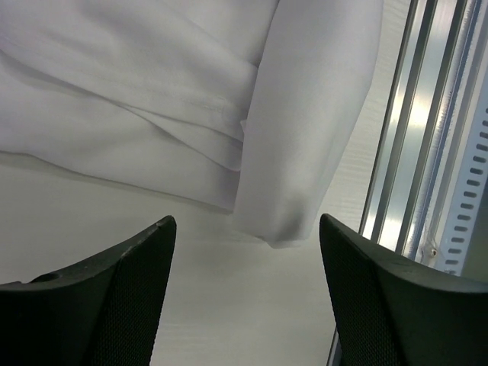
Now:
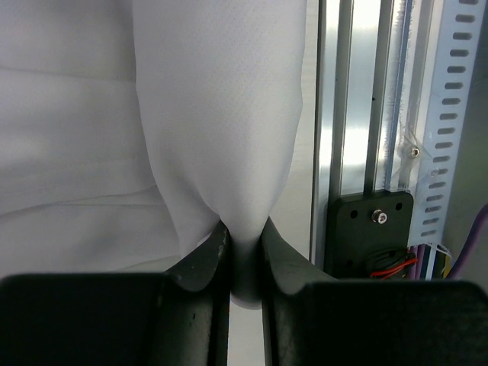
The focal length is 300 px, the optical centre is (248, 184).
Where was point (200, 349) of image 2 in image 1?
on the gripper
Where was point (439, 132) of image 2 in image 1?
[453, 240]
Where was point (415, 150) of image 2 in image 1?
[434, 251]
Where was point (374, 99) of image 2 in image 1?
[408, 204]
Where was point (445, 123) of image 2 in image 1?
[458, 233]
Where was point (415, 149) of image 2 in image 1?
[434, 250]
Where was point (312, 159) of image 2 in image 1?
hidden
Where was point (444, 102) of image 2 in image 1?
[458, 217]
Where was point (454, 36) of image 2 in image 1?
[471, 170]
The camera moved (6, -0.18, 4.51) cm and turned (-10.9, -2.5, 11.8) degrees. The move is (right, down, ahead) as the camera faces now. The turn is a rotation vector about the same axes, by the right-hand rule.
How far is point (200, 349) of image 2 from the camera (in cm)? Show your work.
In image 1: it moves with the camera, so can't triangulate
Depth by eye ~ 6.1 cm
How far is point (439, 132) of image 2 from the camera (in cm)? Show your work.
In image 1: (453, 240)
Lens distortion: small
Without the rotation = (453, 240) rotated by (10.9, 2.5, -11.8) degrees = (473, 138)
Parallax in x = 473 - 439 = 34 px
Pixels from centre = 473 - 248 = 225 px
Depth = (focal length * move right - pixels from centre * move ahead) / parallax = (300 * 6 - 225 * 4.51) / 34 = (1800 - 1014.75) / 34 = 785.25 / 34 = 23.1 cm
